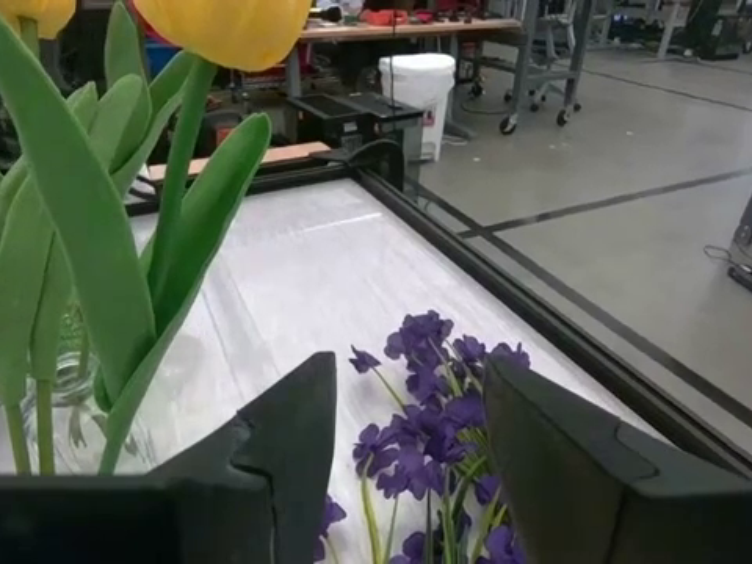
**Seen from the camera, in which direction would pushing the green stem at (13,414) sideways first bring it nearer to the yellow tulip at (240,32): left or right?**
Right.

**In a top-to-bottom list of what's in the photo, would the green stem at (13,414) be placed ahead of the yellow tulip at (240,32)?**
No.

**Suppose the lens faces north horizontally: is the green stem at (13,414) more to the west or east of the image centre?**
West.

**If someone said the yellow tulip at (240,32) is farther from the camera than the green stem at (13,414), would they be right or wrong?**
Wrong.

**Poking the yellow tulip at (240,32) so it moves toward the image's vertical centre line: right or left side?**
Left.

